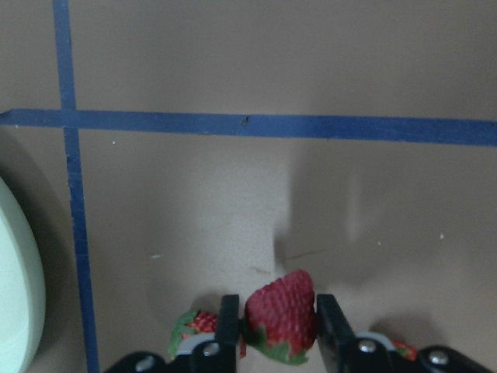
[request] For the TCP to reach the plate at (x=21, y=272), what translation is needed in the TCP frame in cm? Roughly is fine.
[reply] left by 13 / up by 1 / forward by 3
[request] How far should the fingers shift up or down, in the wrist frame, to be in line with the red strawberry at (x=280, y=316) in cm? Roughly is fine.
[reply] up by 1
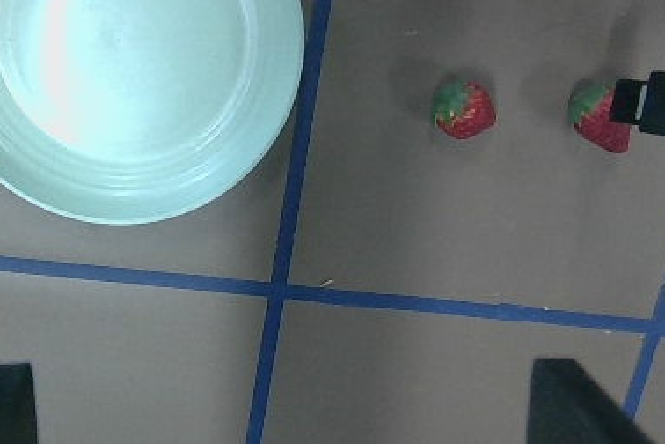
[request] For the TCP to reach the red strawberry at (x=463, y=110), what translation is needed in the TCP frame in cm? Roughly is fine.
[reply] right by 11 / up by 2 / forward by 29
[request] How far should the fingers shift up or down, in the wrist frame, to be in line with the plate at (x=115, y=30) in cm? Roughly is fine.
[reply] up by 6
